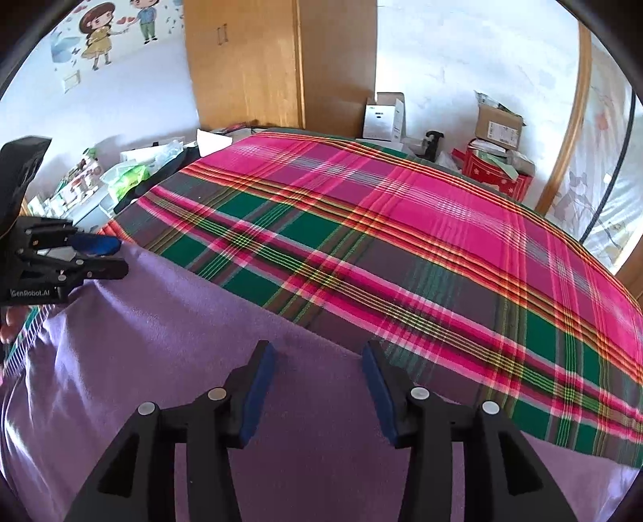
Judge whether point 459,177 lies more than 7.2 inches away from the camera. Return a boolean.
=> true
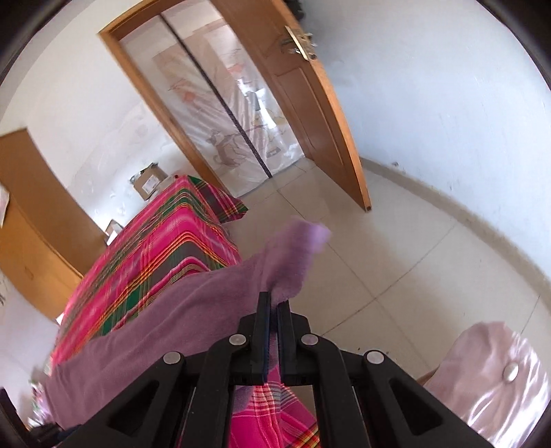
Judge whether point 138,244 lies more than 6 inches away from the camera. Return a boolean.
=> true
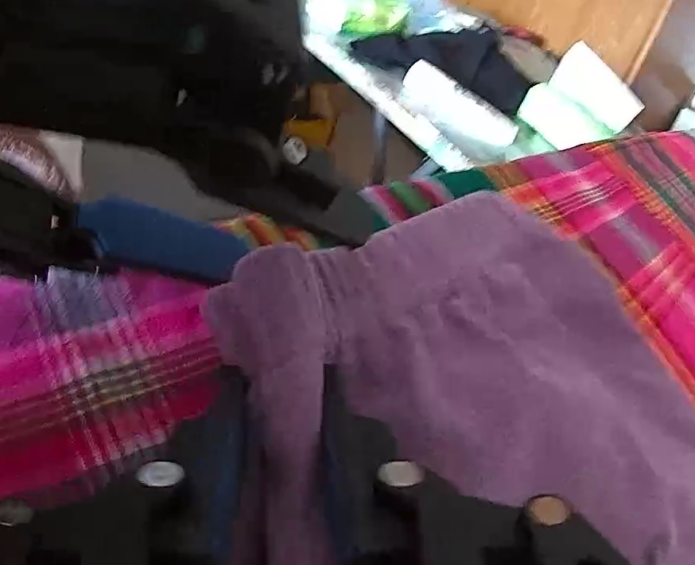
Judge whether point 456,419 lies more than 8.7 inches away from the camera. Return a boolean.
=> false
